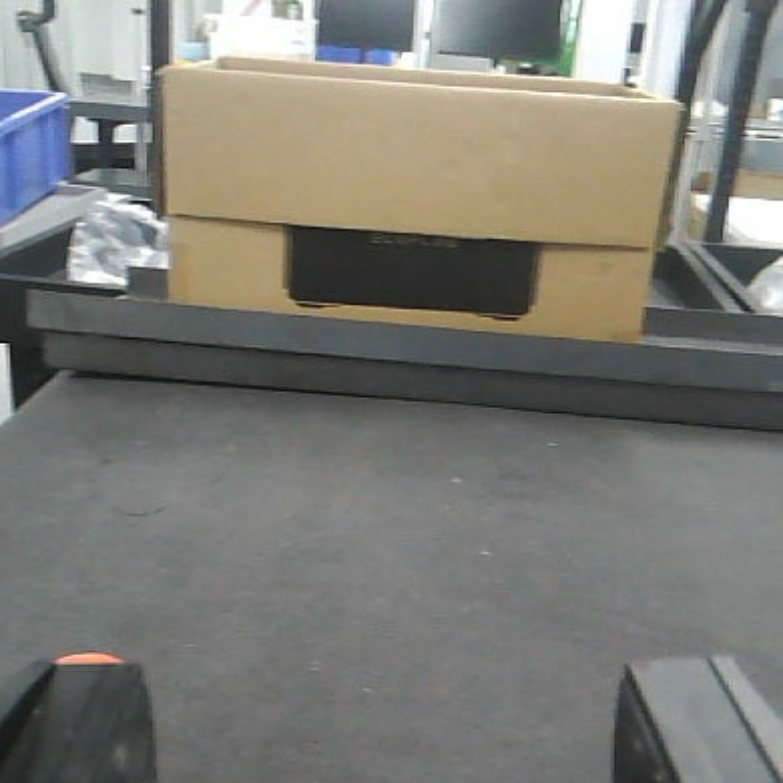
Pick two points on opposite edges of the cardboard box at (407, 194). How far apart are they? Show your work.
True size ≈ 45.2 cm
Endpoints: (166, 175), (660, 215)
Apparent size = sqrt((660 - 166)^2 + (215 - 175)^2) = 496 px
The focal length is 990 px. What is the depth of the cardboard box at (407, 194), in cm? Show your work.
Distance from the camera = focal length * true size / apparent size = 990 * 45.2 / 496 = 90.2 cm
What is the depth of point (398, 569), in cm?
67.7
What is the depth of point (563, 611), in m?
0.645
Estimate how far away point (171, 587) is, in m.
0.641
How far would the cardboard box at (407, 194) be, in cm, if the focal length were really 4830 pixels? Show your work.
Distance from the camera = focal length * true size / apparent size = 4830 * 45.2 / 496 = 440.2 cm
